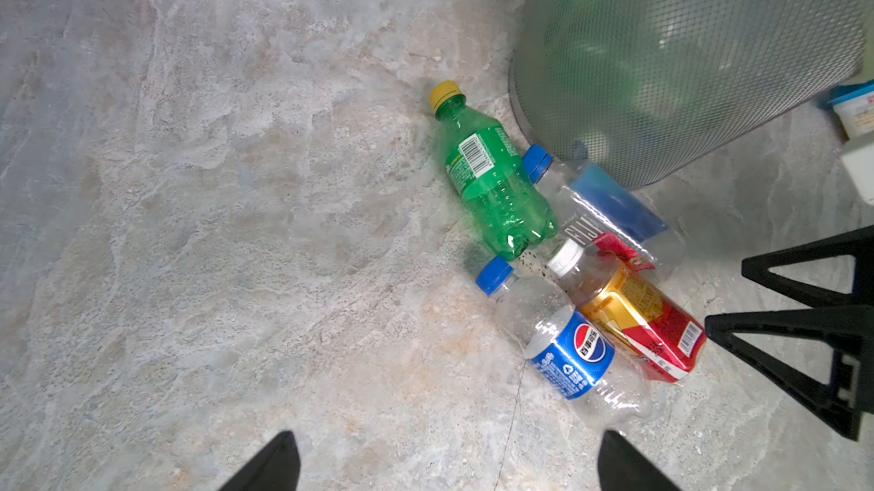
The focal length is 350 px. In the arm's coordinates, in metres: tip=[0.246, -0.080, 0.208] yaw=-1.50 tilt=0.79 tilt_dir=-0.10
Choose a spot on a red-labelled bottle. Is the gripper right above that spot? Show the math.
Red-labelled bottle: at (639, 324)
Going straight down, the gripper lands at: (400, 391)
Offset right in the picture ≈ 0.180 m
Offset up in the picture ≈ 0.046 m
Picture right, in the arm's axes = (cos(yaw), sin(yaw)) = (cos(-1.50), sin(-1.50)) = (0.071, -0.997)
Picture up, in the arm's axes = (-sin(yaw), cos(yaw)) = (0.997, 0.071)
Move = offset right × picture right + offset up × picture up = 0.180 × (0.071, -0.997) + 0.046 × (0.997, 0.071) = (0.059, -0.176) m
Goal = tip + move = (0.246, -0.080) + (0.059, -0.176) = (0.305, -0.256) m
Distance to move = √(0.059² + (-0.176)²) = 0.186 m
Lined up (within 0.02 m)? 0.186 ≥ 0.02, so no
